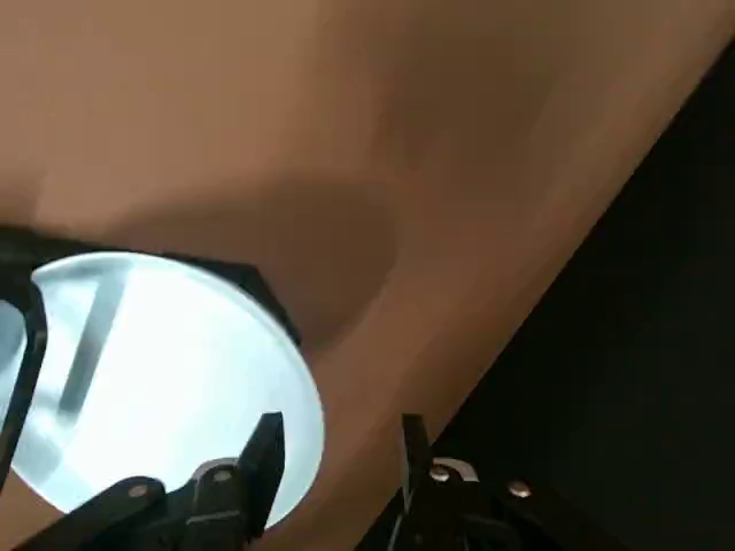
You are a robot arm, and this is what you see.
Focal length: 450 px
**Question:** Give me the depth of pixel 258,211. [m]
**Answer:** 0.289 m

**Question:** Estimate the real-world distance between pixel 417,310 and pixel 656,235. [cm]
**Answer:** 28.6 cm

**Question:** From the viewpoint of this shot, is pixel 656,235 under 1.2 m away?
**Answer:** yes

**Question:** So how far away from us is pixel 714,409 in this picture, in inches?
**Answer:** 16.9 in

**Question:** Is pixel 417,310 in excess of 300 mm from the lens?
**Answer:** yes

